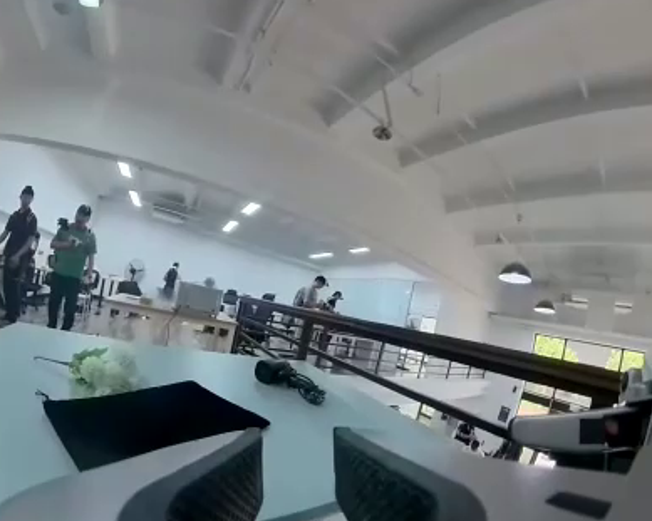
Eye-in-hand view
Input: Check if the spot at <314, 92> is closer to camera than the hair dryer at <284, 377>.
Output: Nope
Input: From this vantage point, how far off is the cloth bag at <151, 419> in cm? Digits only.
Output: 31
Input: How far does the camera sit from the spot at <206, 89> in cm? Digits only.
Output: 254
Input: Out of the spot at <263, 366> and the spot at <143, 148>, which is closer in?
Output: spot at <263, 366>
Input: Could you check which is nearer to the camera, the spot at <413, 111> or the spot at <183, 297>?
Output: spot at <183, 297>
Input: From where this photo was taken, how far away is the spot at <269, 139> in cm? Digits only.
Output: 295
